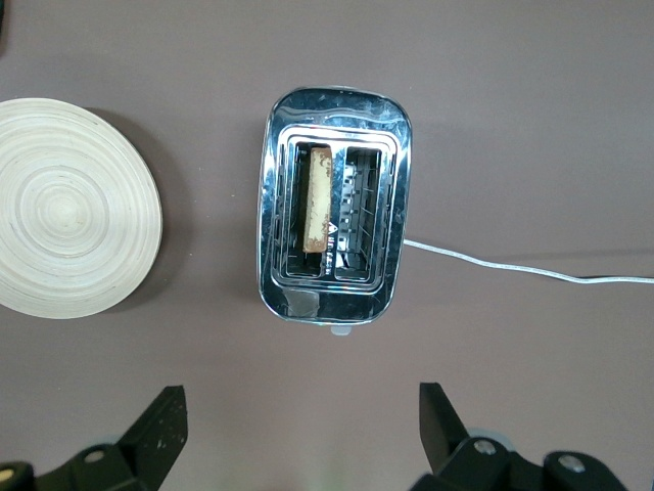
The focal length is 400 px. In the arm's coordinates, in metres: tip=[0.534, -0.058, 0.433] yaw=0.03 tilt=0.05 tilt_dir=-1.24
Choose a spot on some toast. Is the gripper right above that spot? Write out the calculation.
Toast: at (319, 199)
Spot straight below the gripper: (313, 260)
Error right in the picture ≈ 0.008 m
Error up in the picture ≈ 0.068 m
Picture right, in the arm's axes = (cos(yaw), sin(yaw)) = (cos(0.03), sin(0.03)) = (1.000, 0.030)
Picture up, in the arm's axes = (-sin(yaw), cos(yaw)) = (-0.030, 1.000)
Move = error right × picture right + error up × picture up = 0.008 × (1.000, 0.030) + 0.068 × (-0.030, 1.000) = (0.006, 0.068) m
New position = tip + move = (0.534, -0.058) + (0.006, 0.068) = (0.540, 0.010) m
Distance to move = √(0.006² + 0.068²) = 0.068 m
Lined up (within 0.02 m)? 0.068 ≥ 0.02, so no
